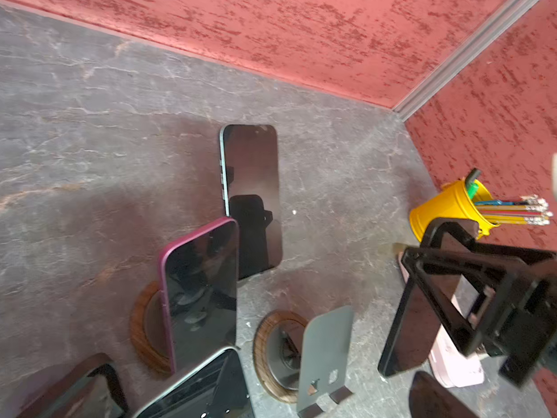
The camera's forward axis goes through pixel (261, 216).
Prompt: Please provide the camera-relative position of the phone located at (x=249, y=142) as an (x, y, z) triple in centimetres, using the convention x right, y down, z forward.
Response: (-1.0, -7.0, 30.3)

